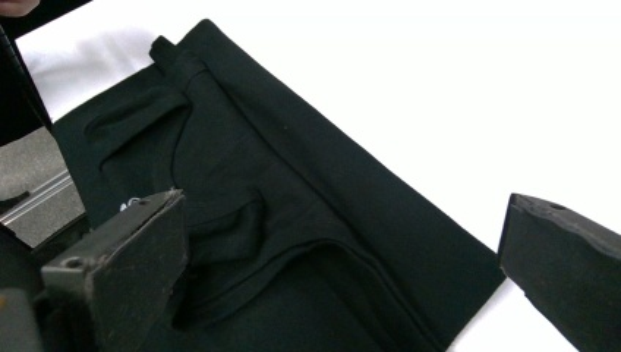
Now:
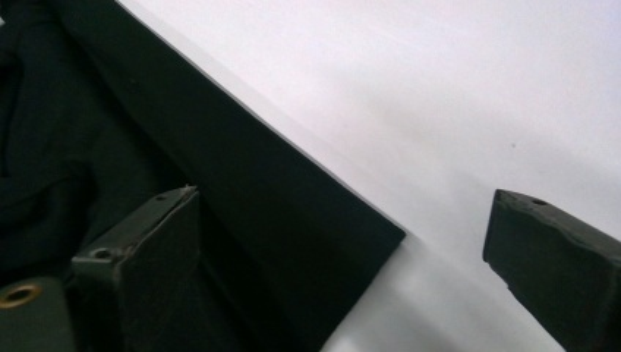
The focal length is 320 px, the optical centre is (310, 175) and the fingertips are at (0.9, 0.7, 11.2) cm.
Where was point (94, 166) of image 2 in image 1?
[262, 191]
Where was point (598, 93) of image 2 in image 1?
out of view
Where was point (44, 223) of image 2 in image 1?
[241, 232]
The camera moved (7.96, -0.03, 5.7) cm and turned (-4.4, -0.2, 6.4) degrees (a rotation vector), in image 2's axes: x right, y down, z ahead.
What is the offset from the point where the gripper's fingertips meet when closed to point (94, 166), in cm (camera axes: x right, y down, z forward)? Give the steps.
Match in image 1: (262, 191)
Lens distortion: small
Corrected for the turn = (262, 191) rotated by (4.4, 0.2, -6.4) degrees = (264, 172)
Parallax in x = 264 - 94 = 170 px
Pixels from centre = 264 - 310 = -46 px
Depth = (focal length · move right - pixels from centre · move ahead) / parallax = (320 · 7.96 - (-46) · 5.7) / 170 = (2547.2 - (-262.2)) / 170 = 2809.4 / 170 = 16.5 cm
Right of the camera = (x - centre x) · depth / focal length = (94 - 310) · 16.5 / 320 = -11.1 cm
Down from the camera = (y - centre y) · depth / focal length = (166 - 175) · 16.5 / 320 = -0.5 cm
Offset = (right, down, depth) - fingertips = (-11.1, -0.5, 16.5) - (0.9, 0.7, 11.2) = (-12.0, -1.2, 5.3) cm
If I closed now, would that point be between the fingertips? no
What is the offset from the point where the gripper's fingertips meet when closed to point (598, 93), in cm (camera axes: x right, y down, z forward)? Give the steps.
Match in image 1: out of view, so can't triangulate
Depth by eye ≈ 13.8 cm
Right of the camera ≈ 12.6 cm
Down from the camera ≈ -3.6 cm
Offset = (right, down, depth) - fingertips = (12.6, -3.6, 13.8) - (0.9, 0.7, 11.2) = (11.7, -4.3, 2.6) cm
If I closed now, would that point be between the fingertips? no
